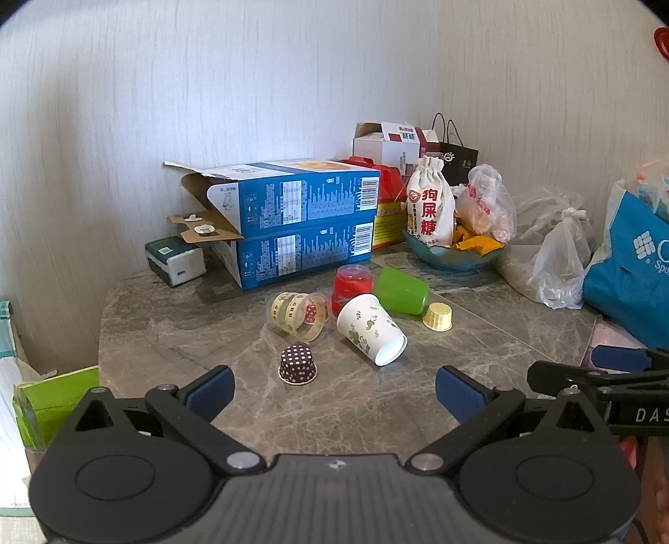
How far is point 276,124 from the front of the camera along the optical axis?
2.231ft

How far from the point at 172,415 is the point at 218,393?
0.042 m

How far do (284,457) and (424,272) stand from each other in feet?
2.009

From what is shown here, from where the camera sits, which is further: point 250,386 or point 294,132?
point 294,132

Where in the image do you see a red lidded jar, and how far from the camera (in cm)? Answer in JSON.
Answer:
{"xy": [352, 285], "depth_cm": 45.3}

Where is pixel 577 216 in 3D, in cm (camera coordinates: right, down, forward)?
(57.2, -18.7, 54.8)

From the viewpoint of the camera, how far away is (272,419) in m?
0.315

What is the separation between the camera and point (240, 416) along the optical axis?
12.37 inches

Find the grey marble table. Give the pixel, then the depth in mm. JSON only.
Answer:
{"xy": [334, 401], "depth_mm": 341}

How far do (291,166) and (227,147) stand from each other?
7.03 inches

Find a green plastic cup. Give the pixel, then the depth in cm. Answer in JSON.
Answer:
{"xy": [402, 290], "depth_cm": 47.0}

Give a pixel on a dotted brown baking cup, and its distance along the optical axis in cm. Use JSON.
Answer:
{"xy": [297, 364], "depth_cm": 35.4}

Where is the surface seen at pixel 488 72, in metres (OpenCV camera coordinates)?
(0.508, -0.735, 0.733)

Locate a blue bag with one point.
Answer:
(627, 268)

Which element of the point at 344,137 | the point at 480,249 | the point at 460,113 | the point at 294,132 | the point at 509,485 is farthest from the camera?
the point at 460,113

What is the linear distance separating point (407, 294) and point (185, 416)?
427mm

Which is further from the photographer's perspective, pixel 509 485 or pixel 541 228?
pixel 541 228

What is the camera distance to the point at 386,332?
37.5 centimetres

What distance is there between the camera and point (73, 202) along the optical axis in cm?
46.4

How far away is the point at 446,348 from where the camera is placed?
0.423m

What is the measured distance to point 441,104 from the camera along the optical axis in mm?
927

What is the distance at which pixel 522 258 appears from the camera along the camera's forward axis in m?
0.575

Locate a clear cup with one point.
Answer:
(298,314)
